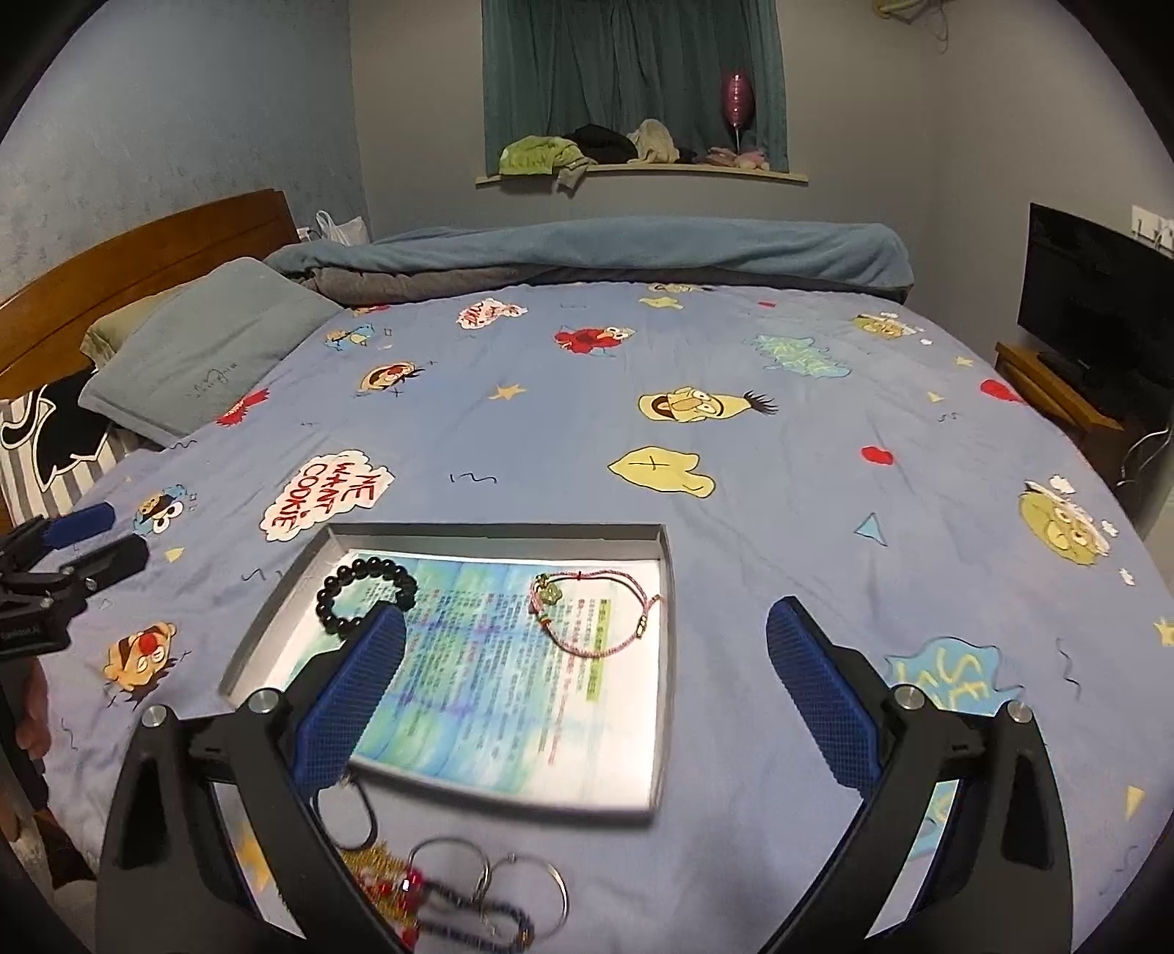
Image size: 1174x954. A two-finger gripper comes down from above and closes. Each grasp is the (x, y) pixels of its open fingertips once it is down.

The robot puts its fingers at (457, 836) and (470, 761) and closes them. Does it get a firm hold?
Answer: Yes

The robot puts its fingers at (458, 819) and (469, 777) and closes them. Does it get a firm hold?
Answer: Yes

